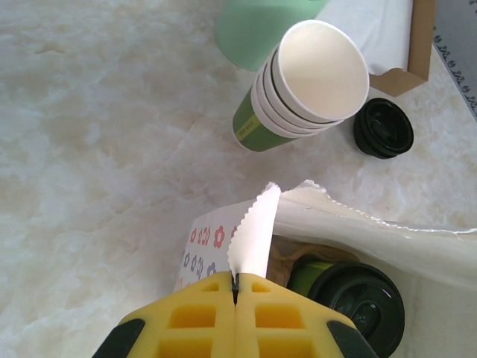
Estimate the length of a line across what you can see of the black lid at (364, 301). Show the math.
True size ≈ 8.3 cm
Opposite edges: (327, 269), (402, 333)
Size in the image = √((402 - 327)² + (333 - 269)²) = 99 px
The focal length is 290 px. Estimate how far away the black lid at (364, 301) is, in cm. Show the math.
Depth = focal length × true size / size in the image = 290 × 8.3 / 99 = 24.3 cm
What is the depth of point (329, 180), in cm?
41.1
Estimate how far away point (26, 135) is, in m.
0.301
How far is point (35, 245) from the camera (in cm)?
28.7
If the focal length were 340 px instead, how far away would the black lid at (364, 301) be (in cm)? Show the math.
Depth = focal length × true size / size in the image = 340 × 8.3 / 99 = 28.5 cm
